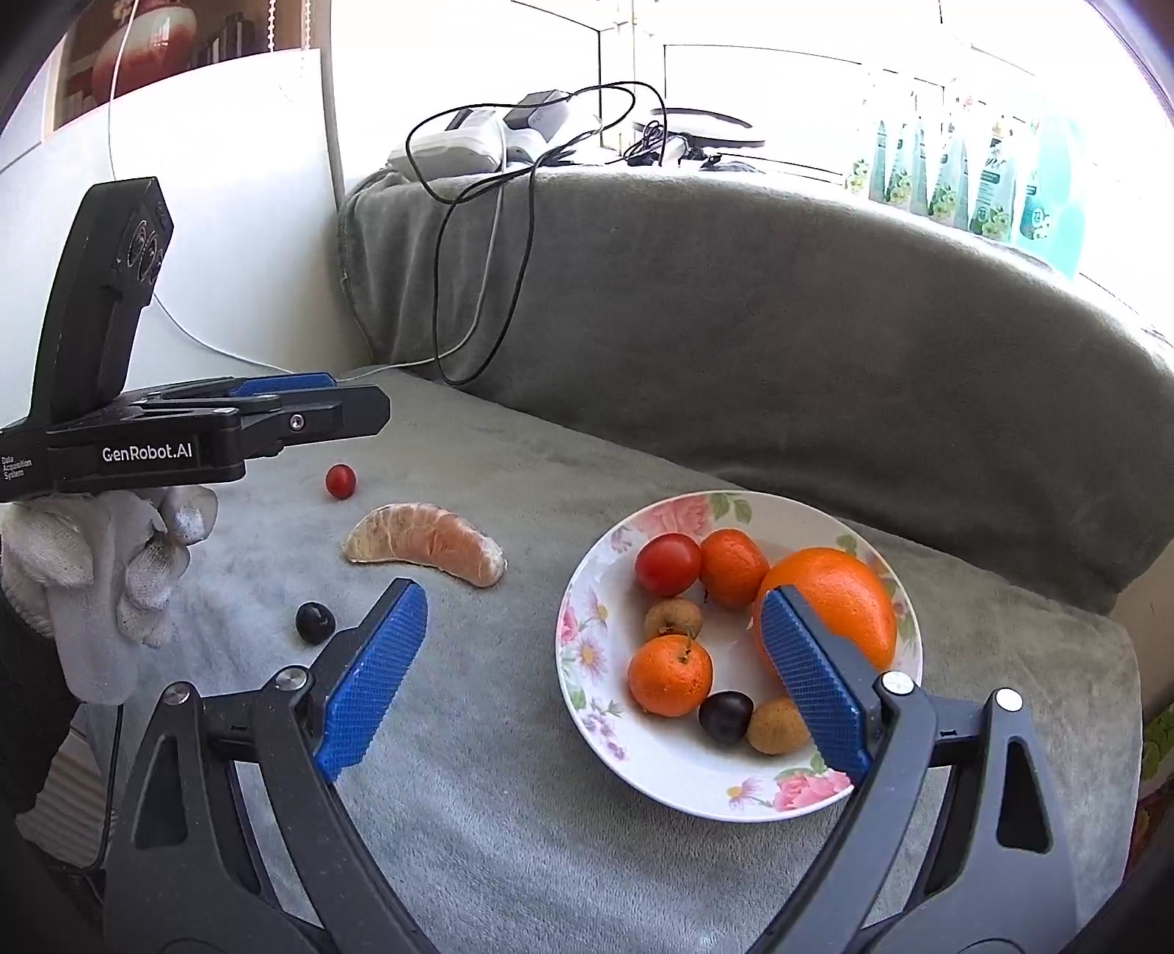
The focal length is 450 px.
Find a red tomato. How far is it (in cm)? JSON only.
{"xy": [670, 561], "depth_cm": 20.7}
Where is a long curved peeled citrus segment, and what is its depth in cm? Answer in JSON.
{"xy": [425, 534], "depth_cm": 25.8}
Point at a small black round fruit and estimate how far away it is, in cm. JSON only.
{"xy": [723, 713], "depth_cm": 16.4}
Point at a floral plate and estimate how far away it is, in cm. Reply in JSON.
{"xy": [670, 759], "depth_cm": 15.3}
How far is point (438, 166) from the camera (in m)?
0.326
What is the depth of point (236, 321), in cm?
32.9
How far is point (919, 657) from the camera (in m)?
0.158
